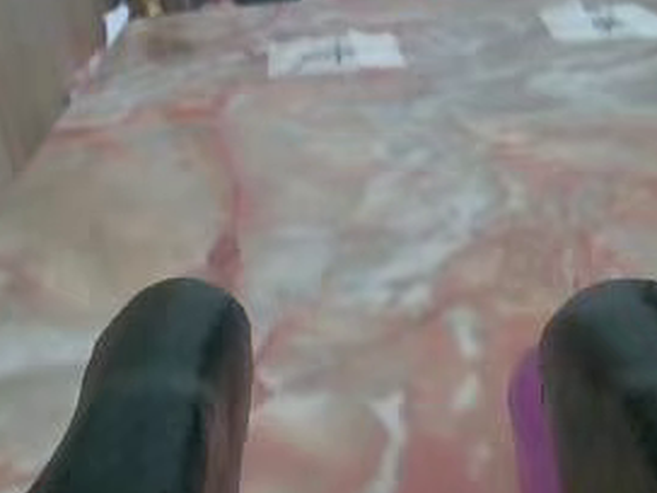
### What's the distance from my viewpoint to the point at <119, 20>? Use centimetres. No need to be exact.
117 cm

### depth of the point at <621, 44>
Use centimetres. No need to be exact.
71 cm

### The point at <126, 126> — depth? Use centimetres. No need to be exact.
66 cm

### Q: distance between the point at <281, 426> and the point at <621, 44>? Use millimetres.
486 mm

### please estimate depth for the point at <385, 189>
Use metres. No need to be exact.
0.51 m

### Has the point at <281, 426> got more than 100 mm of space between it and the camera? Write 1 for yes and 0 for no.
1

